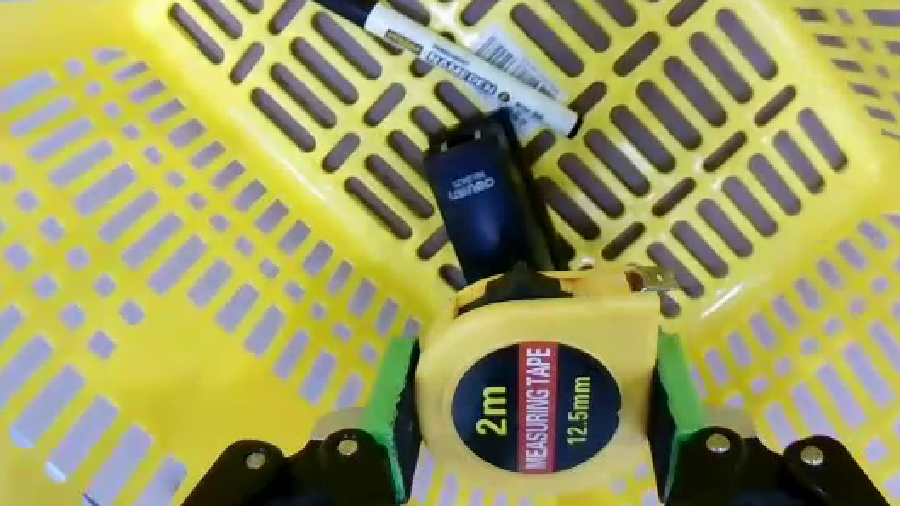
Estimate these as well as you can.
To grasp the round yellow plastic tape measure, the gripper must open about 49 mm.
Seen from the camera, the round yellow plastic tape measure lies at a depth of 122 mm.
